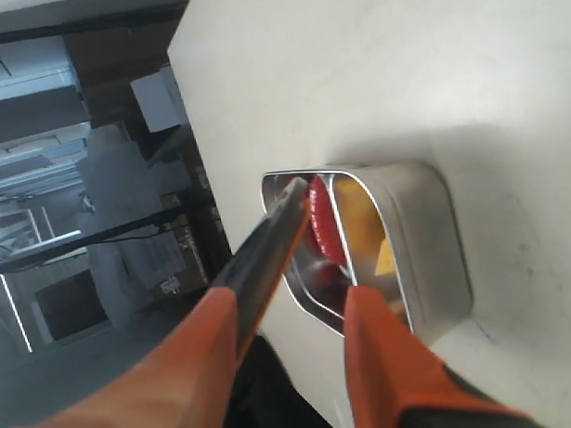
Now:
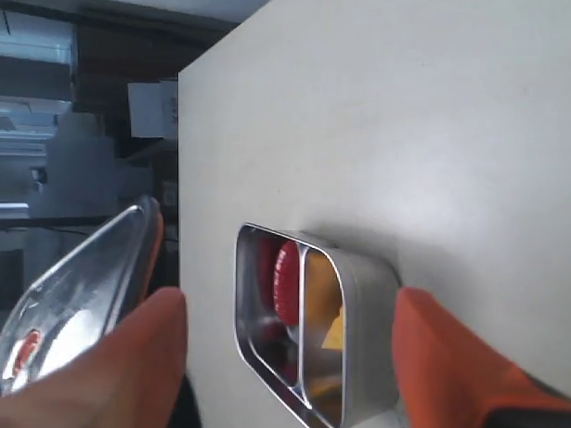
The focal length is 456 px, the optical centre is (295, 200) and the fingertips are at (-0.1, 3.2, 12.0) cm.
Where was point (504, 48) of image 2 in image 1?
out of view
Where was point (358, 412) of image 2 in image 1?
[432, 328]
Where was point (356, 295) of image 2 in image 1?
[396, 208]
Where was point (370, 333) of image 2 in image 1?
[423, 244]
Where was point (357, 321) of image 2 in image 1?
[404, 234]
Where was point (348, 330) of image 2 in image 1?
[395, 246]
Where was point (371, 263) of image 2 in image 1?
[405, 168]
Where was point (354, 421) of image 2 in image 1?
[429, 341]
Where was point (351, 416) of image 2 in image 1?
[424, 337]
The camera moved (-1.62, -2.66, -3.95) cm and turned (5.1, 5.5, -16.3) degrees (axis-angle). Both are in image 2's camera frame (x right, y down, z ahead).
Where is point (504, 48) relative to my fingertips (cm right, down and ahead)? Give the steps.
In image 1: out of view, so can't triangulate
Depth ≈ 27.9 cm
Right of the camera ≈ 12.6 cm
Down from the camera ≈ -9.1 cm
From the fingertips = (right, down, depth) − fingertips = (12.6, -9.1, 27.9) − (-0.1, 3.2, 12.0) = (12.7, -12.3, 15.9) cm
Between the fingers? no
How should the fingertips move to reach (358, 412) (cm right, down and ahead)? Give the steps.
In image 1: (432, 328)
Lens distortion: small
Without the rotation = (432, 328) rotated by (-5.1, -5.5, 16.3) degrees = (342, 397)
Parallax in x = 342 − 358 = -16 px
Pixels from centre = 342 − 295 = 47 px
Depth = (focal length × move right − pixels from centre × move ahead) ÷ parallax = (456 × (-1.62) − 47 × (-3.95)) ÷ (-16) = (-738.72 − (-185.65)) ÷ (-16) = -553.07 ÷ (-16) = 34.6 cm
Right of the camera = (x − centre x) × depth ÷ focal length = (358 − 295) × 34.6 ÷ 456 = 4.8 cm
Down from the camera = (y − centre y) × depth ÷ focal length = (412 − 200) × 34.6 ÷ 456 = 16.1 cm
From the fingertips = (right, down, depth) − fingertips = (4.8, 16.1, 34.6) − (-0.1, 3.2, 12.0) = (4.9, 12.9, 22.6) cm
Between the fingers? no
